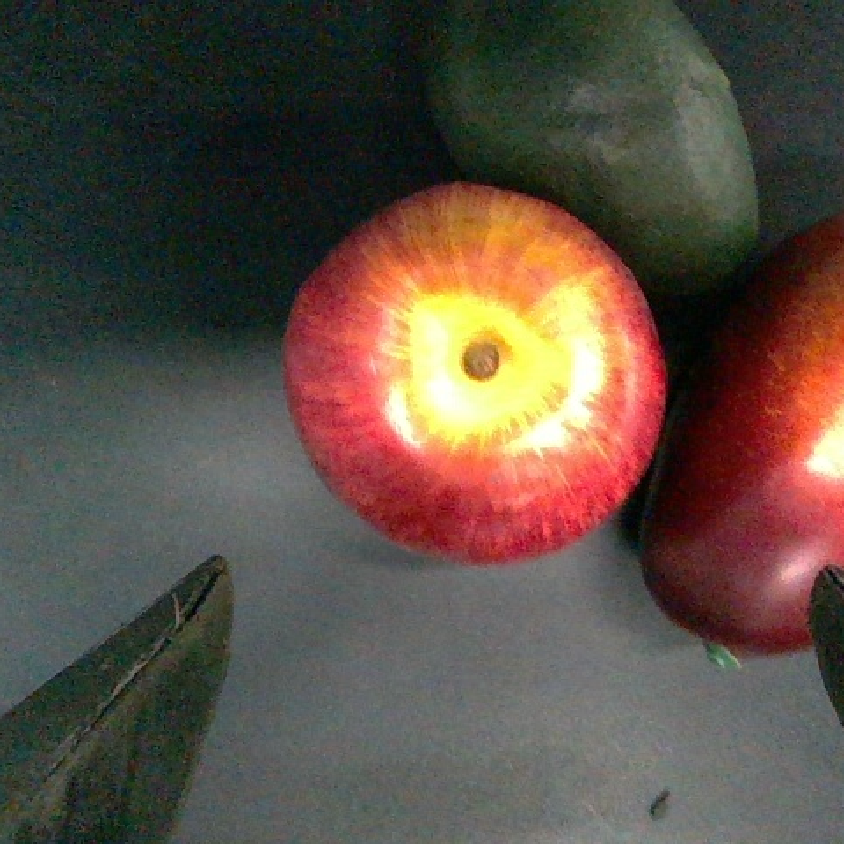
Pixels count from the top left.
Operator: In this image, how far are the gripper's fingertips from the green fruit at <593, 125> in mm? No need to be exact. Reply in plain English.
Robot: 92mm away.
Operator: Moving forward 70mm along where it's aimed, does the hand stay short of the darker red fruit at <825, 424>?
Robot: no
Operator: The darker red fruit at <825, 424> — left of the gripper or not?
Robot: no
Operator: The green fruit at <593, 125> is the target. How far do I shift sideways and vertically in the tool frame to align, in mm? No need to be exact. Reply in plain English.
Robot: You'd move 17mm to the right and 53mm up.
